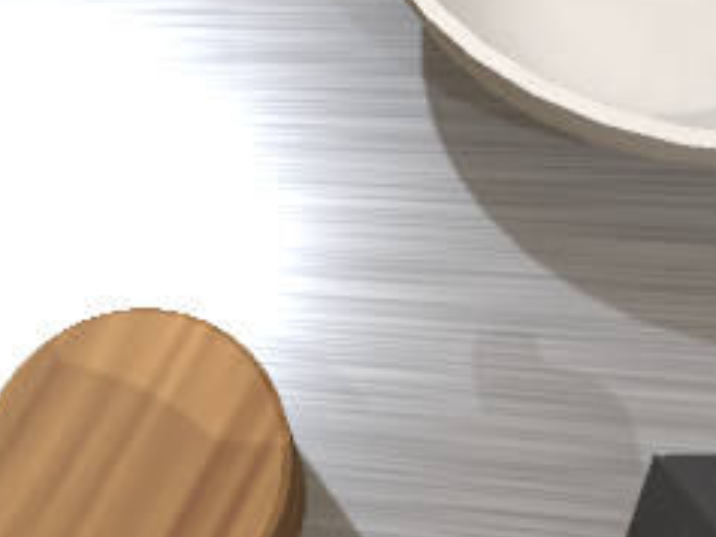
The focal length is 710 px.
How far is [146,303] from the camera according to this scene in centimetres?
13.6

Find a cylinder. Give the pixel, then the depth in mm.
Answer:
[140,472], 83 mm

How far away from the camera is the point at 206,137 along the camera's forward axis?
0.152 meters

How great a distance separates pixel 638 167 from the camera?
0.490 ft

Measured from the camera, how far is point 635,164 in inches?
5.89

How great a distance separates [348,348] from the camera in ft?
0.434

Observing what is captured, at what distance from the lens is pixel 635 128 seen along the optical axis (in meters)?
0.113

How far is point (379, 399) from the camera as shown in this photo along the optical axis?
0.421 feet
